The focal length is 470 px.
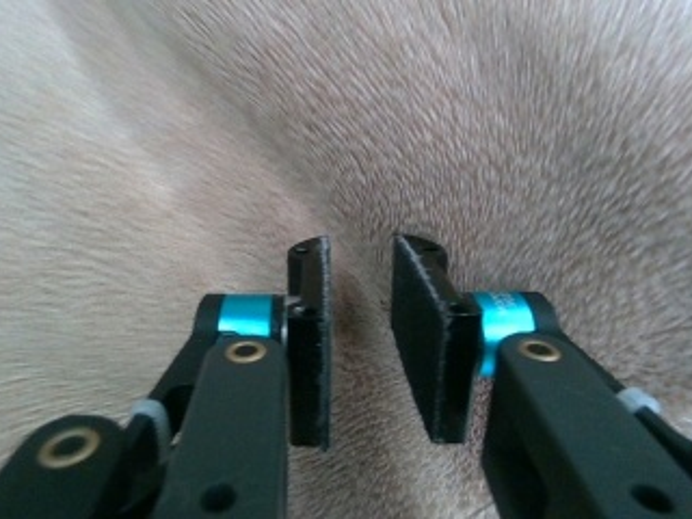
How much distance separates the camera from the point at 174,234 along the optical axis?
0.434 feet

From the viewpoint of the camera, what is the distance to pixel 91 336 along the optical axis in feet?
0.386

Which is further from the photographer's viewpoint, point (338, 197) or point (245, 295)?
point (338, 197)

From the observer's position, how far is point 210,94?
0.501 ft

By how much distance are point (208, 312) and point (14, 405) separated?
0.069m

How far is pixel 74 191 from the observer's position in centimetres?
13.5

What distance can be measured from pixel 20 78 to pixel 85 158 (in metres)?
0.045

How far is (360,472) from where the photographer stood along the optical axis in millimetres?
113

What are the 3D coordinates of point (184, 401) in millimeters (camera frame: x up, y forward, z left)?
(-21, 69, 24)

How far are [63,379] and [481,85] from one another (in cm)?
14.0

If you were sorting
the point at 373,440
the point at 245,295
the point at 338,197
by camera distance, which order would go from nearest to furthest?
the point at 245,295 < the point at 373,440 < the point at 338,197

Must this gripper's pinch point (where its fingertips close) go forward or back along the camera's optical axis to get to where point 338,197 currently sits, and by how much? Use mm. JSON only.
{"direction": "forward", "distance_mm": 20}

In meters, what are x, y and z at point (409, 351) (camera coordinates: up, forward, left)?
(-0.018, 0.095, -0.012)

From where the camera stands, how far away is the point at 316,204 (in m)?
0.132

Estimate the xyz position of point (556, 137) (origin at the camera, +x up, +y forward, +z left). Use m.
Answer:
(0.035, 0.138, -0.060)

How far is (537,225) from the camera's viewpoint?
0.130 m

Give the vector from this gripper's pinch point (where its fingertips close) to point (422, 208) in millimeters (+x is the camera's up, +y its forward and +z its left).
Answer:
(20, 19, -20)

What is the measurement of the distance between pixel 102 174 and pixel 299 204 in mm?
63

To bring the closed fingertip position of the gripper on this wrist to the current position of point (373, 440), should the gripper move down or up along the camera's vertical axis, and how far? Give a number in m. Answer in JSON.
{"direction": "down", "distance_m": 0.035}

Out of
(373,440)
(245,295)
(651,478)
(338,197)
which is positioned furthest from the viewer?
(338,197)

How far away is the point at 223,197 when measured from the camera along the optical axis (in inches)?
5.48

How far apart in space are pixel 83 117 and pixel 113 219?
4.2 centimetres

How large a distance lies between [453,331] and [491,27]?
11.1cm

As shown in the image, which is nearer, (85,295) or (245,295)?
(245,295)

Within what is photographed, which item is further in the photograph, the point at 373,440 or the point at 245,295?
the point at 373,440

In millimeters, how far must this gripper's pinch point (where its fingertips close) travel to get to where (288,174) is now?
43

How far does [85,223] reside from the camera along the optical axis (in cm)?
13.1
